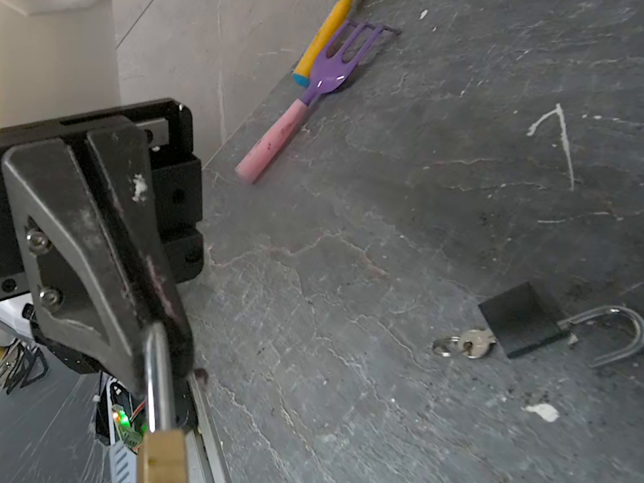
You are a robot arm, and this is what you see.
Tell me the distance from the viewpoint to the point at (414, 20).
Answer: 0.54 m
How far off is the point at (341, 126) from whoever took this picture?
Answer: 0.51 m
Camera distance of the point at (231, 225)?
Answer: 0.54 m
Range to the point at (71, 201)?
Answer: 0.12 m
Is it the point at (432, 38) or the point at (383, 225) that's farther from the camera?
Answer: the point at (432, 38)
